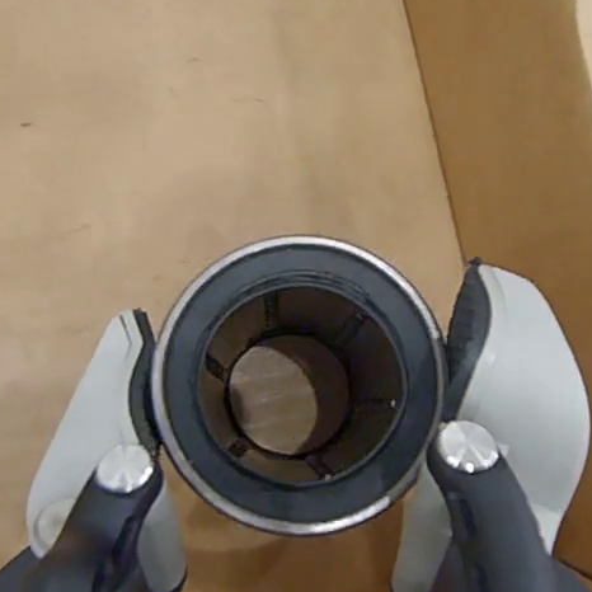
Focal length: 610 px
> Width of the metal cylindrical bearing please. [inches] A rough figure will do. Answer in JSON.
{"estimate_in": 2}
